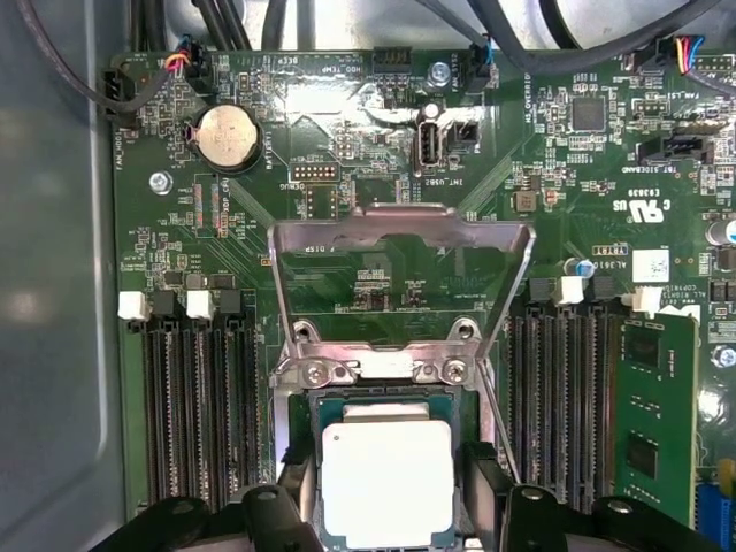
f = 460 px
(1) What's the distance from my viewpoint to the spot at pixel 515,430 in inches? Roughly is fine. Digits only.
Solution: 6
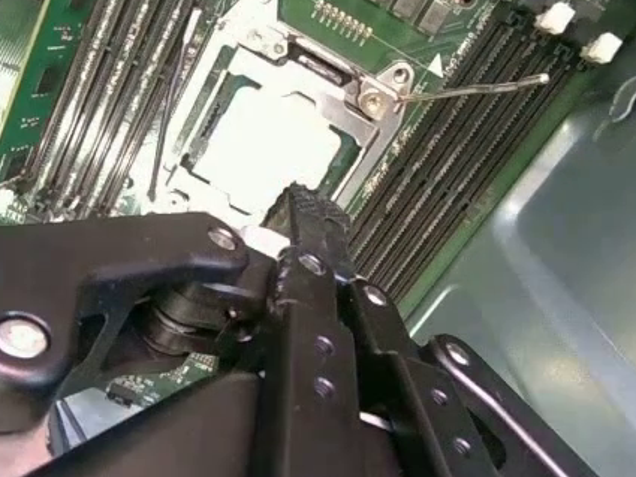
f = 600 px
(2) What's the distance from my viewpoint to the spot at pixel 630,235 in inches? Roughly is fine. Digits only.
Solution: 7
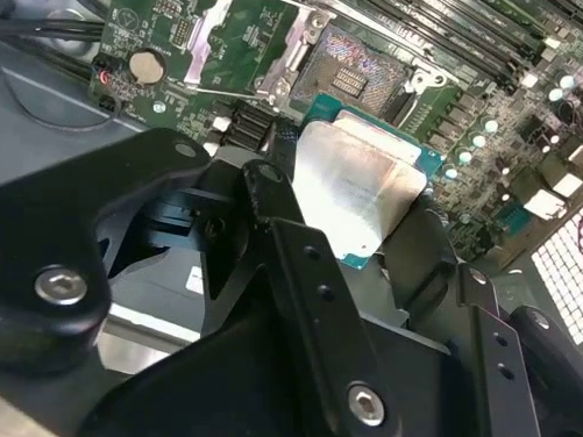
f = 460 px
(3) What's the distance from my viewpoint to the spot at pixel 503,26 in inches? Roughly is fine. Digits only.
Solution: 10
